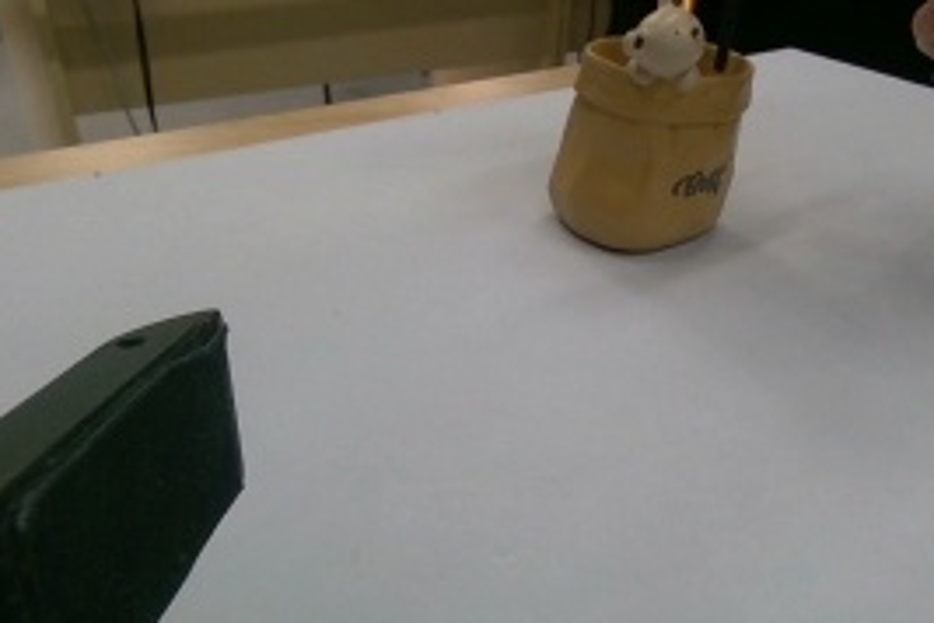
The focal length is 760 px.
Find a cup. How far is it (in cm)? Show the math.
Position in the image: (641, 169)
Edges: (568, 123), (734, 168)
Span in the image = √((734 - 568)² + (168 - 123)²) = 172 px
Real span ≈ 7.6 cm
Depth = focal length · real span / span in the image = 760 · 7.6 / 172 = 33.6 cm
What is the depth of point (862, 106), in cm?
56.1
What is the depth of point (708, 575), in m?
0.196
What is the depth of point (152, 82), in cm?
145.3
